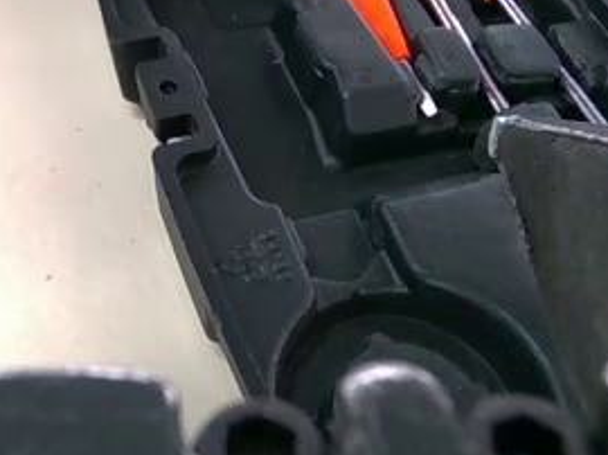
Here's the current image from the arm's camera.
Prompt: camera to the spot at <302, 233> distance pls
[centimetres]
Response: 19

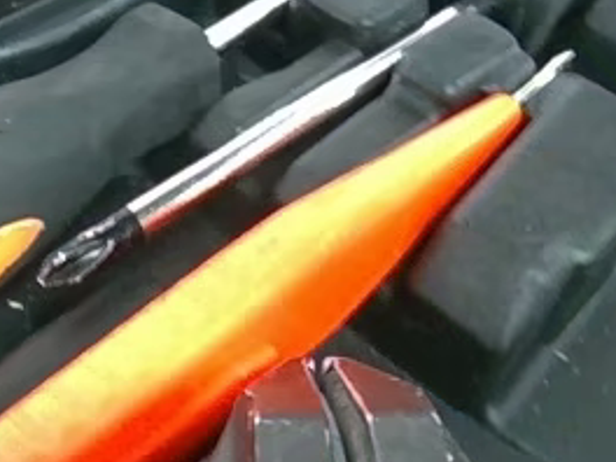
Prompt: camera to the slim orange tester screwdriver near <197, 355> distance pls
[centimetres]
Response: 10

